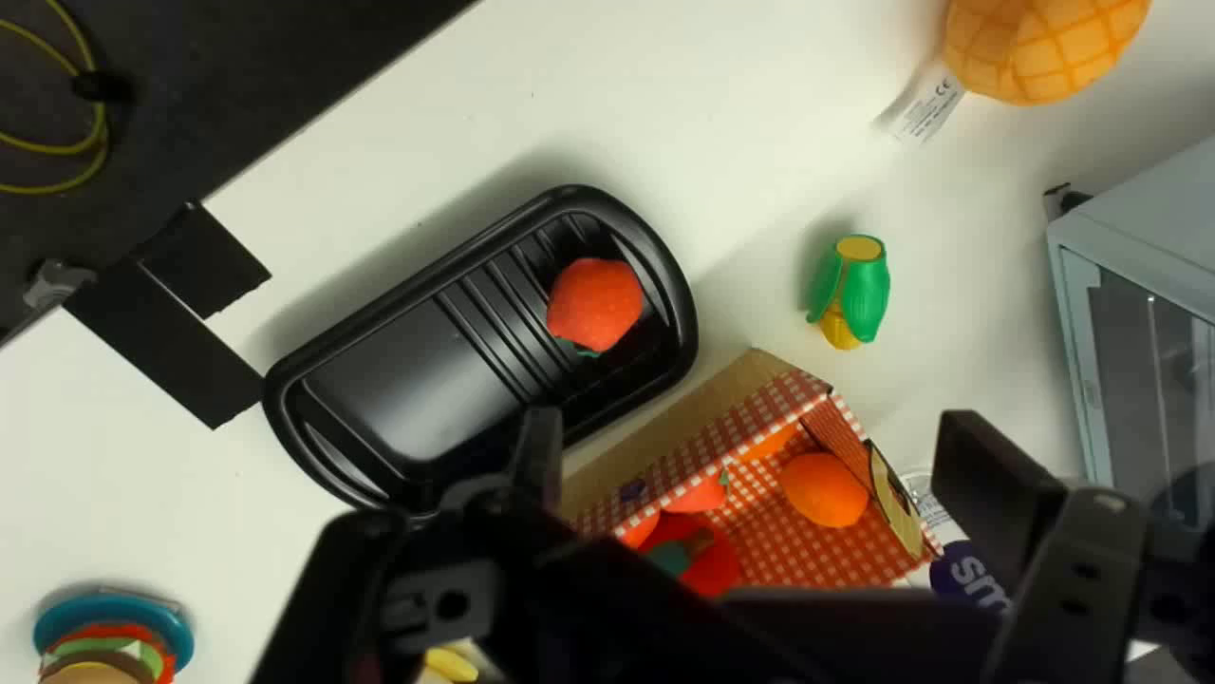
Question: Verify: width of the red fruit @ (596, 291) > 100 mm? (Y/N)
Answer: N

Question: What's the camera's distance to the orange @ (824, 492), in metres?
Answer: 0.477 m

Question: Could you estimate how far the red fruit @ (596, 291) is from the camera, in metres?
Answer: 0.382 m

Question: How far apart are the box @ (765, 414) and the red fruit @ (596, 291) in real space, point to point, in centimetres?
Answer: 11.8 cm

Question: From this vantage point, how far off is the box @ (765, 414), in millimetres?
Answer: 392 mm

